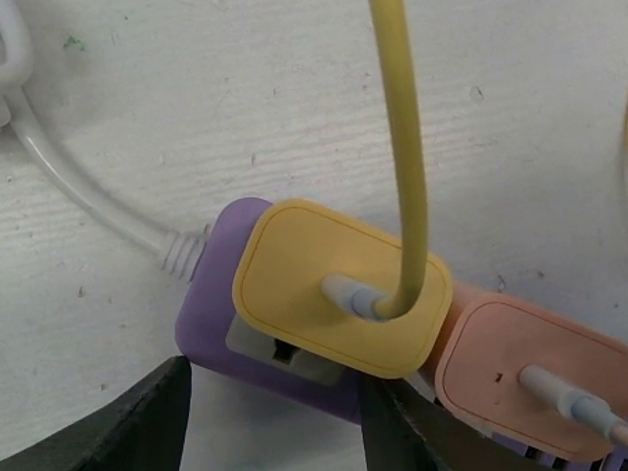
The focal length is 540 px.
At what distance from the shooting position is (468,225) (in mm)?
184

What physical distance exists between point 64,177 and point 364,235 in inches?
4.28

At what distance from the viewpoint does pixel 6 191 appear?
0.544 ft

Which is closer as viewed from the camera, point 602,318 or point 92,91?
point 92,91

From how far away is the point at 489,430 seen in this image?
10.7 cm

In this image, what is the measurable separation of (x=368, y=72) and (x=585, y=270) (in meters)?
0.101

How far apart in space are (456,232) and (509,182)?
25 mm

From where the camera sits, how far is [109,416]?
97mm

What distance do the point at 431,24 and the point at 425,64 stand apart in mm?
13

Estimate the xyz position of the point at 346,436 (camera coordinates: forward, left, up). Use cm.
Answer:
(17.9, -1.1, -6.8)

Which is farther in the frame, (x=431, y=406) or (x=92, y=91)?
(x=92, y=91)

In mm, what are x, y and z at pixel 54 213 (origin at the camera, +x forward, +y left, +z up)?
(167, 81, 7)

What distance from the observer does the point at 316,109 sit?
17.8 cm

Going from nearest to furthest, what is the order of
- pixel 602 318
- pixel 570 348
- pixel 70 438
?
1. pixel 70 438
2. pixel 570 348
3. pixel 602 318

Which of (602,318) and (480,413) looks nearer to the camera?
(480,413)

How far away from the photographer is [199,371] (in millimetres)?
173

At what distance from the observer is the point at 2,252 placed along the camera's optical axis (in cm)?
16.5

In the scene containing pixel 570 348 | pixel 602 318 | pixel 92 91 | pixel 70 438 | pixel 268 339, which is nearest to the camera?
pixel 70 438

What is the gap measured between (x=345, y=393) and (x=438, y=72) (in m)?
0.110

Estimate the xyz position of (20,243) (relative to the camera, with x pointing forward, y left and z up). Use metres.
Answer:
(0.166, 0.091, -0.003)

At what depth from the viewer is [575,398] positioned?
9.5 centimetres

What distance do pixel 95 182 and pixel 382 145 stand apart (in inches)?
3.64

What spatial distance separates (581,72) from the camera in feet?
0.622
